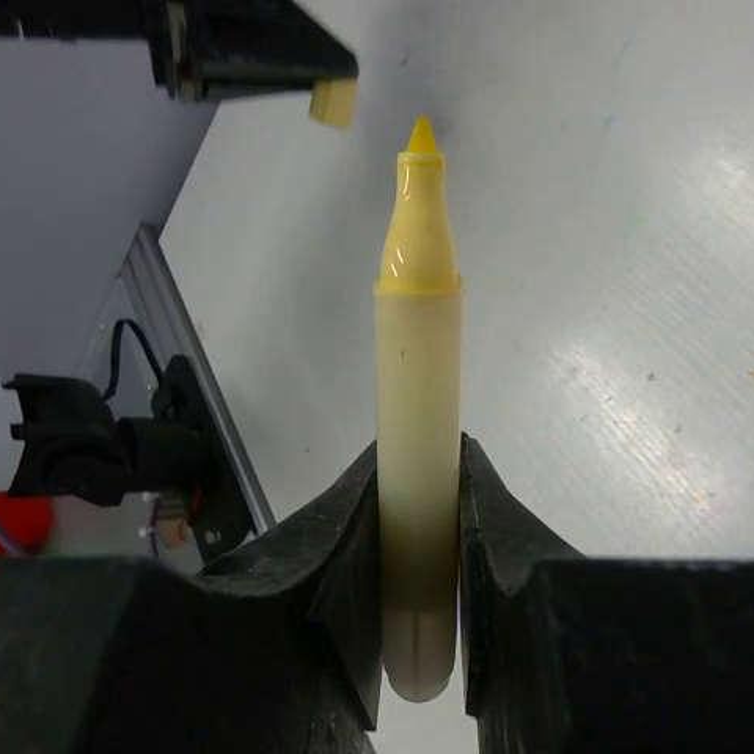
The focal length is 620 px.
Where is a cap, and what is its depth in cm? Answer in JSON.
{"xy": [333, 102], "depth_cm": 33.7}
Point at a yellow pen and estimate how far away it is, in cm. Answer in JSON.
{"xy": [418, 362], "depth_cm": 9.7}
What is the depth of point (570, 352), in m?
0.308
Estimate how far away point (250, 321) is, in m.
0.515
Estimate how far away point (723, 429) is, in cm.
25.6
